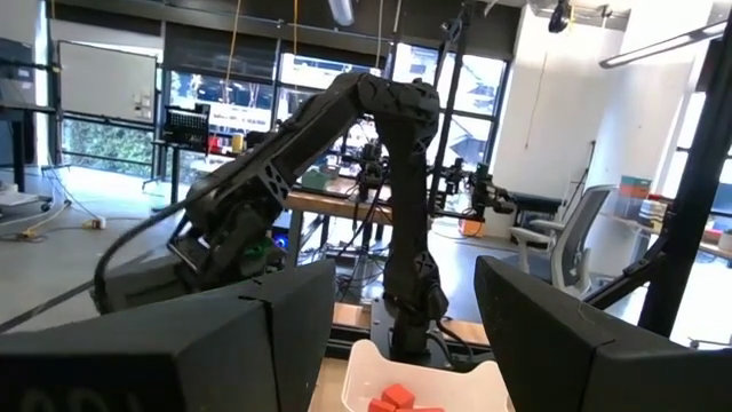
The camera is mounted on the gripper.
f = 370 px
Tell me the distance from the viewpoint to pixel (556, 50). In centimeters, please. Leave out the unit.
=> 442.1
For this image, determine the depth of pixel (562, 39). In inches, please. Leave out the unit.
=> 173.3
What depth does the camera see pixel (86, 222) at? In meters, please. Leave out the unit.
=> 3.167
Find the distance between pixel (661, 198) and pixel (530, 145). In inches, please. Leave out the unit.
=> 59.6
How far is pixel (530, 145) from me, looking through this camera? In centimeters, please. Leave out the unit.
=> 457.9
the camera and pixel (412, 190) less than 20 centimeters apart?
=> No
